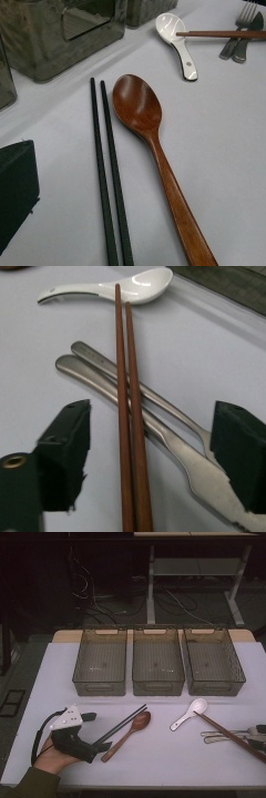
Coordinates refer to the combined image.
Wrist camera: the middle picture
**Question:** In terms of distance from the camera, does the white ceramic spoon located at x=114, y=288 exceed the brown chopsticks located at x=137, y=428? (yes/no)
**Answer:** Yes.

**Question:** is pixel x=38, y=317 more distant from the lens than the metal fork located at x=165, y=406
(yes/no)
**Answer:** Yes.

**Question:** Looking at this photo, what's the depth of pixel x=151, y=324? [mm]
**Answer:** 211

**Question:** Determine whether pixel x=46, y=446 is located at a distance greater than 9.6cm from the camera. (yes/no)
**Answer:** No.

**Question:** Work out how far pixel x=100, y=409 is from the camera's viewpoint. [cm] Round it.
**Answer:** 17

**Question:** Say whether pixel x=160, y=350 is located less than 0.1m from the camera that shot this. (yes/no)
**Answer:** No.

